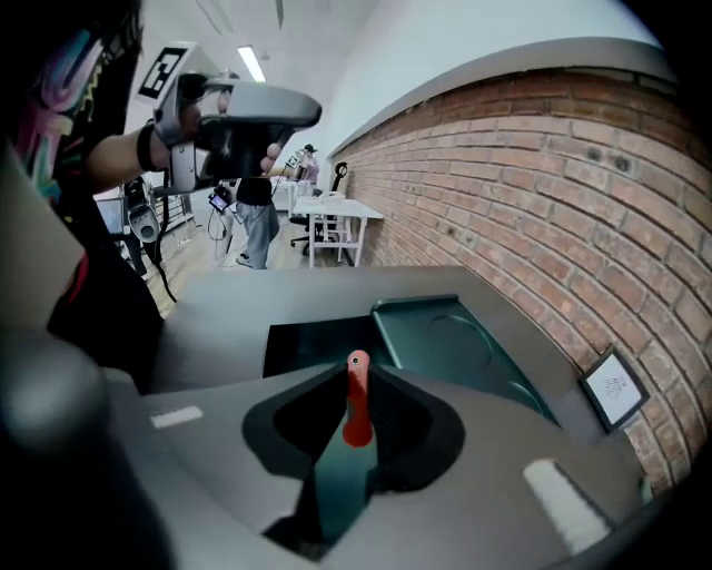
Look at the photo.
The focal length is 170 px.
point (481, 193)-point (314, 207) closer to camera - Point (481, 193)
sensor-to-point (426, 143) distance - 626 mm
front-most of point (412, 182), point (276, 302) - Point (276, 302)
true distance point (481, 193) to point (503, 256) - 220 mm
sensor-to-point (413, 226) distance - 800 mm
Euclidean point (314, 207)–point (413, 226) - 659 mm
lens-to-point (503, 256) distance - 390 mm
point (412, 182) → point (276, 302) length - 856 mm
